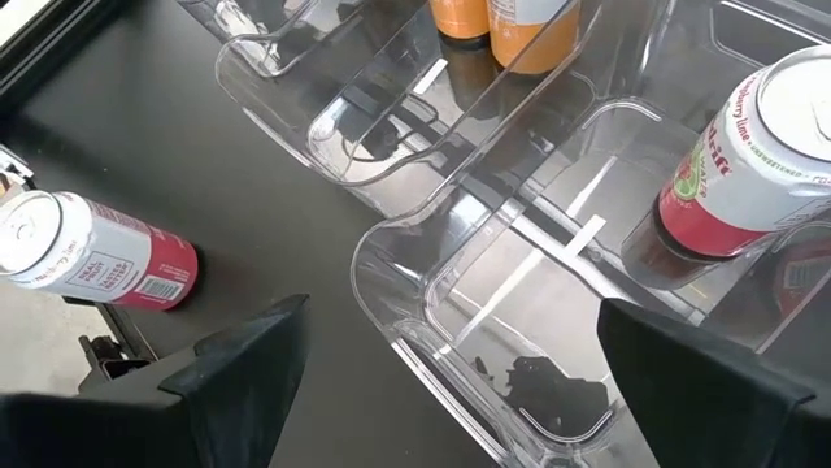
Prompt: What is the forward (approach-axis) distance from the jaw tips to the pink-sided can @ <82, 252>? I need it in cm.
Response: ~14.5 cm

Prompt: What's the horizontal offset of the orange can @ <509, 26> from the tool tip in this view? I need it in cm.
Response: Right: 5.4 cm

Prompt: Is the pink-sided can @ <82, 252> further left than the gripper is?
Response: Yes

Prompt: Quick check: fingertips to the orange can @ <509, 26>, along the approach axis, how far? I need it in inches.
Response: ~9.1 in

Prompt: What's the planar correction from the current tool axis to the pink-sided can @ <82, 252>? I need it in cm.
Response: Left: 22.0 cm, down: 4.5 cm

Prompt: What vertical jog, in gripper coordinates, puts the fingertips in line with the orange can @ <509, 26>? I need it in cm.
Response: Up: 9.0 cm

